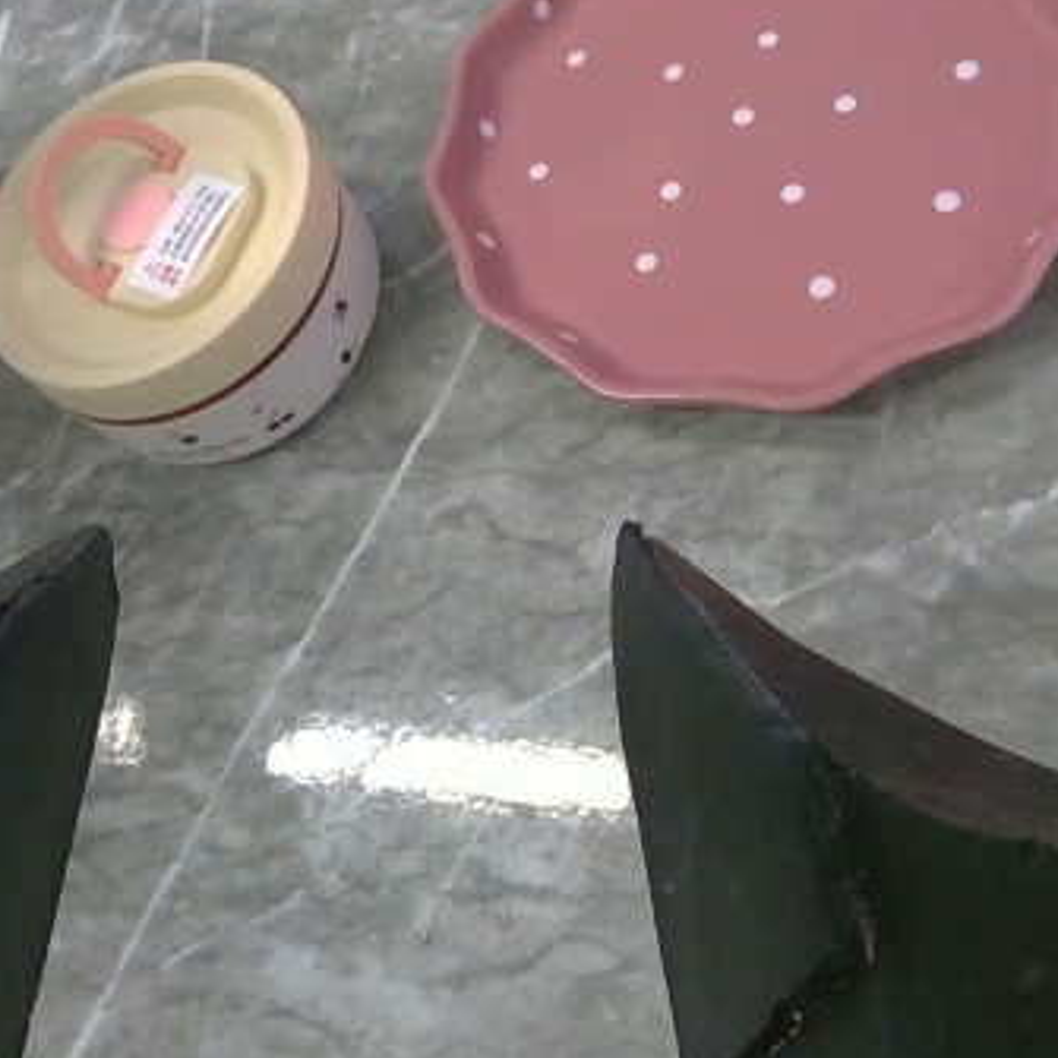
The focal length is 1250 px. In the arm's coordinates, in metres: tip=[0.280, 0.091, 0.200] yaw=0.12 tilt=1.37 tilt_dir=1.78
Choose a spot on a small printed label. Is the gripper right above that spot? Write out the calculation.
Small printed label: pixel (203, 200)
Going straight down, the gripper lands at: (685, 815)
Offset right in the picture ≈ -0.111 m
Offset up in the picture ≈ 0.168 m
Picture right, in the arm's axes = (cos(yaw), sin(yaw)) = (cos(0.12), sin(0.12)) = (0.993, 0.120)
Picture up, in the arm's axes = (-sin(yaw), cos(yaw)) = (-0.120, 0.993)
Move = offset right × picture right + offset up × picture up = -0.111 × (0.993, 0.120) + 0.168 × (-0.120, 0.993) = (-0.130, 0.154) m
Target = tip + move = (0.280, 0.091) + (-0.130, 0.154) = (0.150, 0.245) m
Distance to move = √((-0.130)² + 0.154²) = 0.202 m
Lined up (within 0.02 m)? 0.202 ≥ 0.02, so no
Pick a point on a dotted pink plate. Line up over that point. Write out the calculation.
Dotted pink plate: pixel (778, 137)
Going straight down, the gripper lands at: (685, 815)
Offset right in the picture ≈ 0.048 m
Offset up in the picture ≈ 0.189 m
Picture right, in the arm's axes = (cos(yaw), sin(yaw)) = (cos(0.12), sin(0.12)) = (0.993, 0.120)
Picture up, in the arm's axes = (-sin(yaw), cos(yaw)) = (-0.120, 0.993)
Move = offset right × picture right + offset up × picture up = 0.048 × (0.993, 0.120) + 0.189 × (-0.120, 0.993) = (0.025, 0.193) m
Target = tip + move = (0.280, 0.091) + (0.025, 0.193) = (0.305, 0.284) m
Distance to move = √(0.025² + 0.193²) = 0.195 m
Lined up to begin with (within 0.02 m)? 0.195 ≥ 0.02, so no
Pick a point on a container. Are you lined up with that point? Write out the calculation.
Container: pixel (175, 257)
Going straight down, the gripper lands at: (685, 815)
Offset right in the picture ≈ -0.118 m
Offset up in the picture ≈ 0.150 m
Picture right, in the arm's axes = (cos(yaw), sin(yaw)) = (cos(0.12), sin(0.12)) = (0.993, 0.120)
Picture up, in the arm's axes = (-sin(yaw), cos(yaw)) = (-0.120, 0.993)
Move = offset right × picture right + offset up × picture up = -0.118 × (0.993, 0.120) + 0.150 × (-0.120, 0.993) = (-0.135, 0.135) m
Target = tip + move = (0.280, 0.091) + (-0.135, 0.135) = (0.145, 0.226) m
Distance to move = √((-0.135)² + 0.135²) = 0.191 m
Lined up (within 0.02 m)? 0.191 ≥ 0.02, so no
